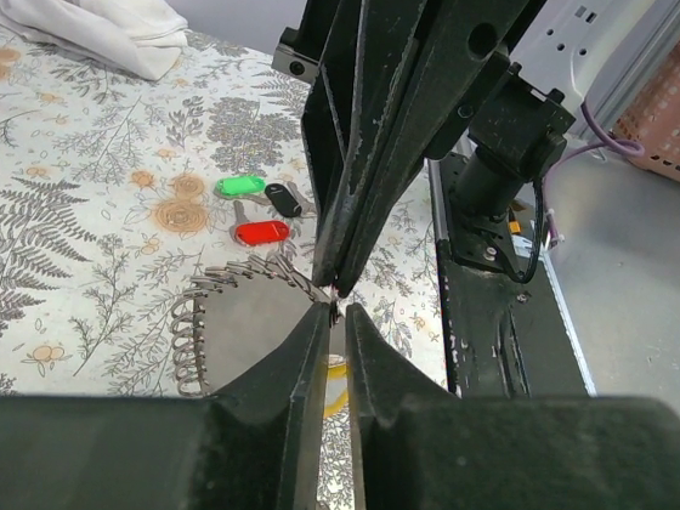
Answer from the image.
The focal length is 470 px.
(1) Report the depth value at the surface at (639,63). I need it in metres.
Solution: 0.698
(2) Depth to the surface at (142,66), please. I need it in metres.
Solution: 0.518
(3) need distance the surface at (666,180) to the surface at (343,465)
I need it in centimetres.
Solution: 75.1
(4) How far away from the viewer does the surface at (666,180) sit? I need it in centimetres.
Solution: 75.6
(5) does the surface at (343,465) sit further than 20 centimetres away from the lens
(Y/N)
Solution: Y
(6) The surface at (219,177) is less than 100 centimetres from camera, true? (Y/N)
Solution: Y
